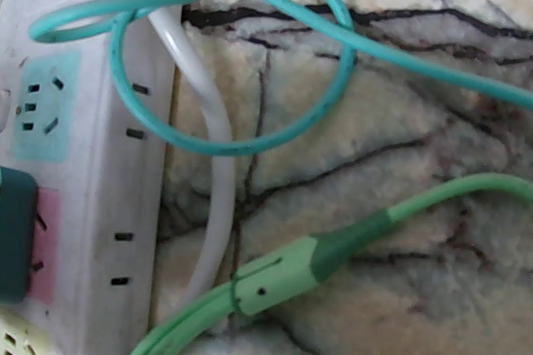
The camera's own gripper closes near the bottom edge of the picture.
Q: How close are the fingertips to the white power strip at pixel (57, 122), distance-wise? I need it in cm.
A: About 7.9 cm
